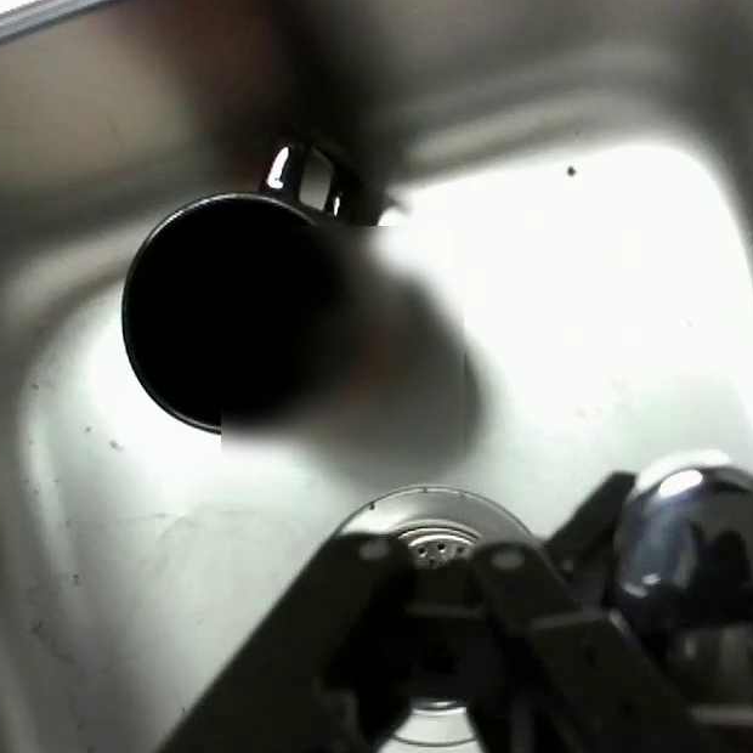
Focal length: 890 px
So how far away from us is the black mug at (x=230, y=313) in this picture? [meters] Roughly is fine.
Roughly 0.32 meters from the viewpoint.
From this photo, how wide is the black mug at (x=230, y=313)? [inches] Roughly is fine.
I'd put it at 4 inches.
